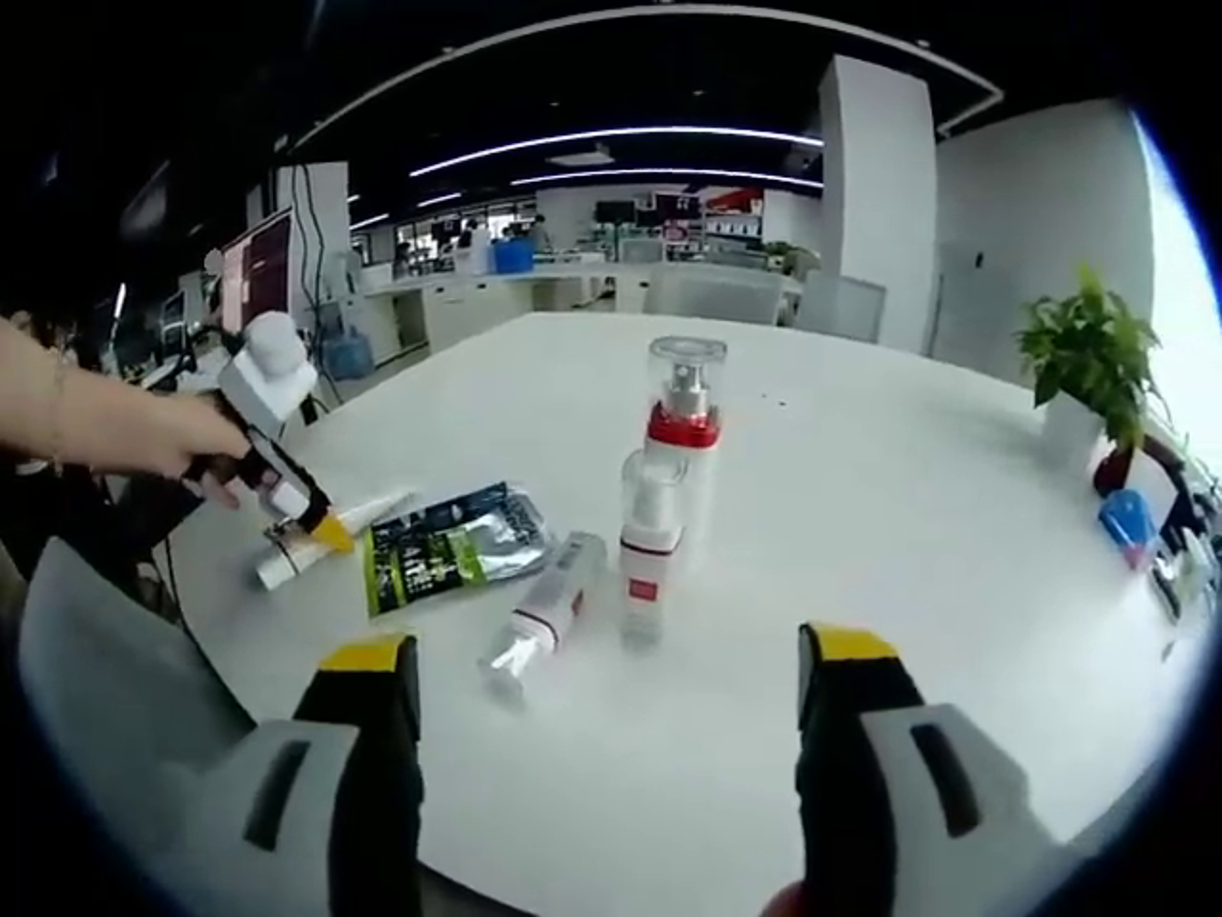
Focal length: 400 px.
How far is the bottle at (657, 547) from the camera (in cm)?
19.6
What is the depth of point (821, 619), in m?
0.23
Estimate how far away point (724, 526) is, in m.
0.32
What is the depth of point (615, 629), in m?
0.24
